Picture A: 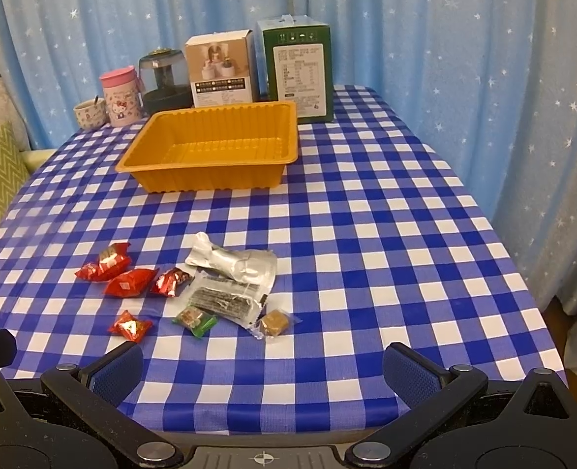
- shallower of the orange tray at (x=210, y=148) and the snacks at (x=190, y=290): the snacks
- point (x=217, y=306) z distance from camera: 363 mm
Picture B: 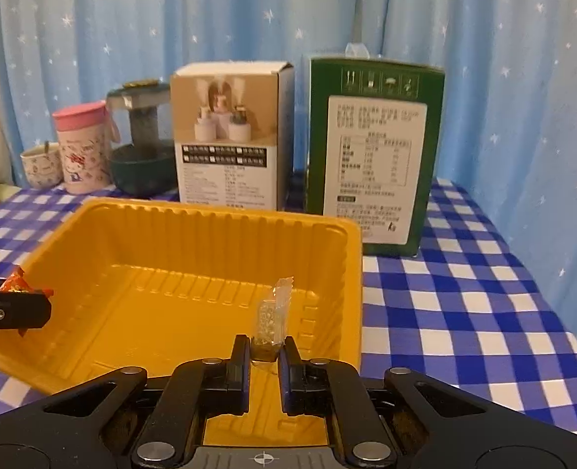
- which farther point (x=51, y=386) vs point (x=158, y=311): point (x=158, y=311)
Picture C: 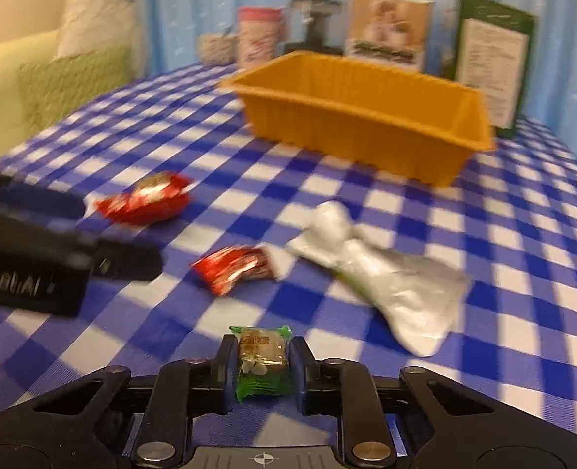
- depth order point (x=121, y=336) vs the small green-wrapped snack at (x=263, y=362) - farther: point (x=121, y=336)
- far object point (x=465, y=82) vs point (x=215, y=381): point (x=465, y=82)
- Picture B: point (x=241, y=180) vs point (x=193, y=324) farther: point (x=241, y=180)
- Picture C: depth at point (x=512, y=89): 442 mm
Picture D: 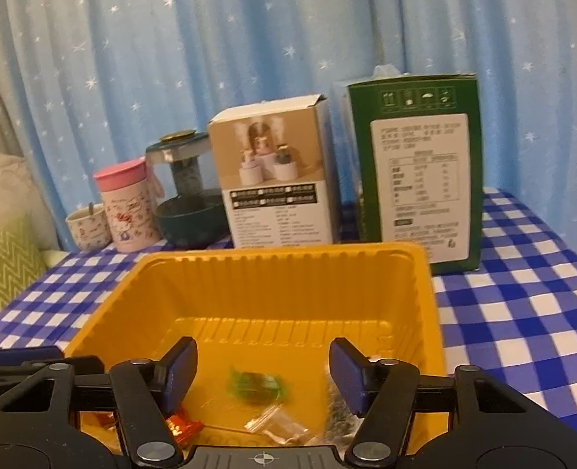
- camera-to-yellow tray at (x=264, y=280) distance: 331 mm
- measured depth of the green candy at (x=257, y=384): 264 mm
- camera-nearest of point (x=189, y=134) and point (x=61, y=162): point (x=189, y=134)
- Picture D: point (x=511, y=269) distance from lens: 354 mm
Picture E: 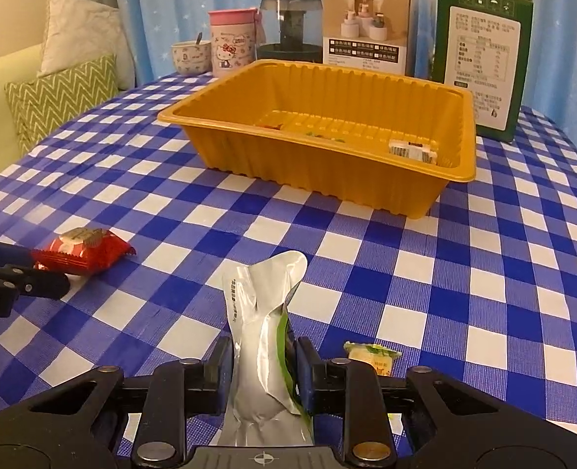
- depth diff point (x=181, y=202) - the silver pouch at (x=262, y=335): 182 mm
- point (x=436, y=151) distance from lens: 380 mm
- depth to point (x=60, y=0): 989 mm
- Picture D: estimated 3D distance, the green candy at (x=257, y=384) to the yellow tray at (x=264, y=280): 98 mm
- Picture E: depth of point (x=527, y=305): 214 mm
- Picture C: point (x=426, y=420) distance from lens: 66 mm
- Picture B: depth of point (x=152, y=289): 329 mm
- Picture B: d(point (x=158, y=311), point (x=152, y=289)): 30 mm
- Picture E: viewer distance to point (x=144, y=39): 1198 mm
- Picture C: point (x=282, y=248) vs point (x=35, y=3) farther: point (x=35, y=3)
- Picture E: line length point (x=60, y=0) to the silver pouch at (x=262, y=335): 1525 mm
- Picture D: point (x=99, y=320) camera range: 277 mm
